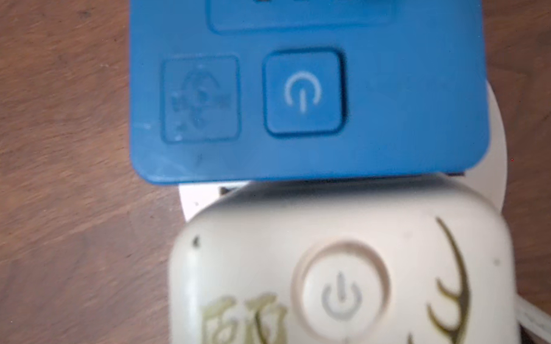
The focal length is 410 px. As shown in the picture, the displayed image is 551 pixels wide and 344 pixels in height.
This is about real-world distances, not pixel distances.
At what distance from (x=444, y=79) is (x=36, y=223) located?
165 mm

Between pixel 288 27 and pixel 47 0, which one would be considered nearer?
pixel 288 27

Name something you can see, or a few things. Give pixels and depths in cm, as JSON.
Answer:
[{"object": "cream deer-printed cube socket", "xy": [475, 265], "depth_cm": 6.0}]

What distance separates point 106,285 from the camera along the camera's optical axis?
17.5 centimetres

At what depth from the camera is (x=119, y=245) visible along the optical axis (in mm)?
172

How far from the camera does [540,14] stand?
0.406 feet

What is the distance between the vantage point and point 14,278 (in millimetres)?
183

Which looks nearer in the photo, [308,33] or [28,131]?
[308,33]

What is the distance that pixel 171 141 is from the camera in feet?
0.246

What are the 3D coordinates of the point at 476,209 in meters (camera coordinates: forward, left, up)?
(0.060, -0.031, -0.006)

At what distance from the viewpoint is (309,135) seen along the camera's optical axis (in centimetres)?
6.8

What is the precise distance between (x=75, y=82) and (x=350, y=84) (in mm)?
135

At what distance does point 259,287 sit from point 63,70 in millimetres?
138

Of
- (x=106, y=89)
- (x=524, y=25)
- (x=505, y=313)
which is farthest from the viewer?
(x=106, y=89)

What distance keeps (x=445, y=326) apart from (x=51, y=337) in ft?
0.535

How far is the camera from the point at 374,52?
0.212 feet

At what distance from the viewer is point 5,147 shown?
17.9 centimetres

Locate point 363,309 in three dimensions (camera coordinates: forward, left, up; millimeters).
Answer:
(63, -13, -19)
